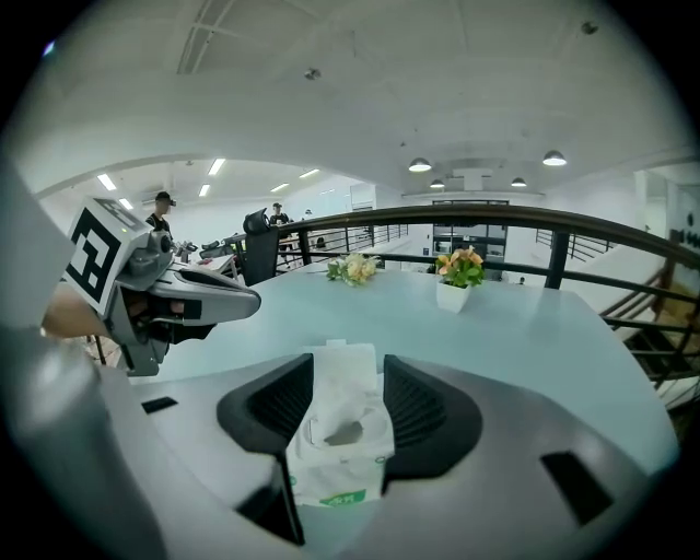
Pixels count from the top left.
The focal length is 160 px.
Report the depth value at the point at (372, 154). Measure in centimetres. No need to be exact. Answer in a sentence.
The point at (372, 154) sits about 354 cm away.
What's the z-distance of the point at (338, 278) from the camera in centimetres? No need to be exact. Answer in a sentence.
It's 62 cm away.
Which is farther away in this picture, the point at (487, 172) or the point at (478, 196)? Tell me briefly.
The point at (478, 196), I'd say.
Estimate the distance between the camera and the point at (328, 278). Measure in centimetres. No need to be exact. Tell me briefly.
Roughly 64 cm from the viewpoint.
